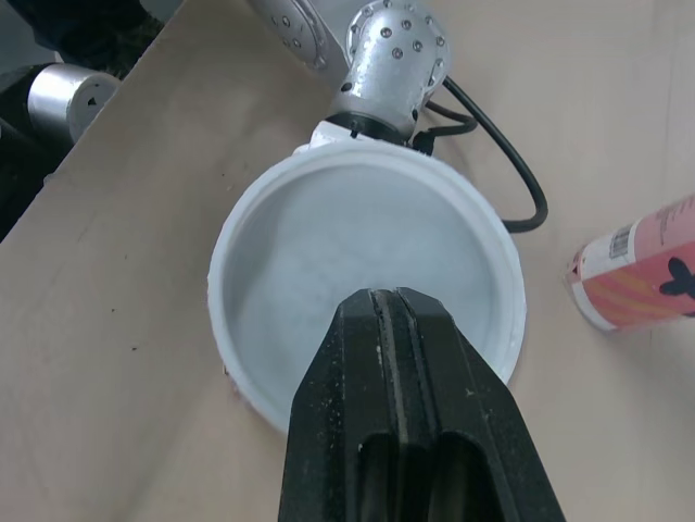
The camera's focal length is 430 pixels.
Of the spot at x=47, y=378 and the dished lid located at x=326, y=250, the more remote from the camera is the spot at x=47, y=378.
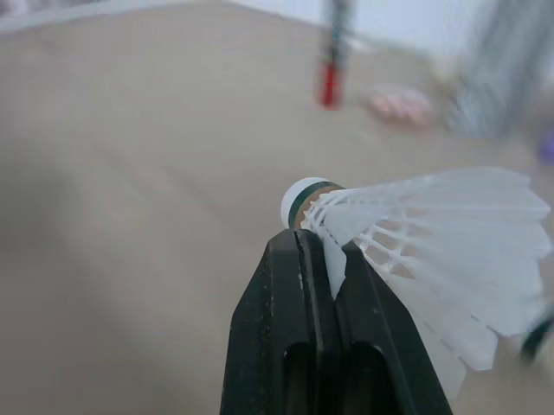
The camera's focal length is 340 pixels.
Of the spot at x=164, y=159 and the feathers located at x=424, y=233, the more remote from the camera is the spot at x=164, y=159.
